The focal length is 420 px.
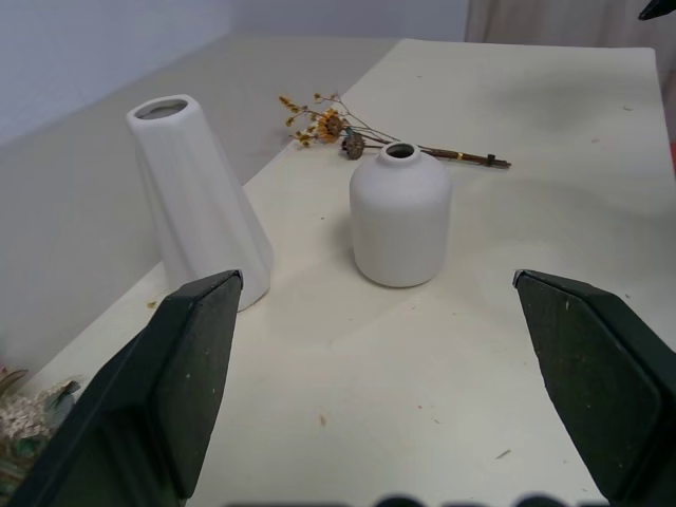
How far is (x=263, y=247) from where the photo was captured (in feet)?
1.005

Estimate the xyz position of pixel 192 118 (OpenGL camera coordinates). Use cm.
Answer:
(-8.1, 7.7, -23.1)

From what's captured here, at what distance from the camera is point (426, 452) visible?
0.220m

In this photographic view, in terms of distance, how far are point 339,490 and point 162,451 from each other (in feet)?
0.572

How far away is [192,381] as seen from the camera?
7.2 centimetres

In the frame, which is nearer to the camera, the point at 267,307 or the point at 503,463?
the point at 503,463

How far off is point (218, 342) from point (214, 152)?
0.186 meters

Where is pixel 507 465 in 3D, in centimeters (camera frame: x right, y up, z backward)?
(8.6, -10.7, -21.0)

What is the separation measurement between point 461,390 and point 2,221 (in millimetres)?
471

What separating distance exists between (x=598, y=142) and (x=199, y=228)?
16.38 inches

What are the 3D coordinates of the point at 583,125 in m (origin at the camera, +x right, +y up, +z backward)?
(0.277, 0.149, -0.466)

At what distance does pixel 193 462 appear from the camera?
0.235 ft

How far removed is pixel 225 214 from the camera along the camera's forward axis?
262 millimetres

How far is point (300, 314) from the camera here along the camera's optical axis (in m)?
0.300

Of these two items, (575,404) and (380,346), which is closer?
(575,404)

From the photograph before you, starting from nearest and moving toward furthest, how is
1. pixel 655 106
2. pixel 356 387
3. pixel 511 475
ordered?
pixel 511 475 < pixel 356 387 < pixel 655 106

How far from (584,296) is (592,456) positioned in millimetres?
29

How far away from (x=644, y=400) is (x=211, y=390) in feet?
0.241

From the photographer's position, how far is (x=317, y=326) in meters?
0.290

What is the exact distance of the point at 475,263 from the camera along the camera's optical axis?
0.319 meters

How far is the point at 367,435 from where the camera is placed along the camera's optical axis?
23.0cm

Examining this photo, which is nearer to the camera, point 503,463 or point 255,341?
point 503,463

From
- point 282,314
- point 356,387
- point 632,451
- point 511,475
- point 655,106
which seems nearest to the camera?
point 632,451
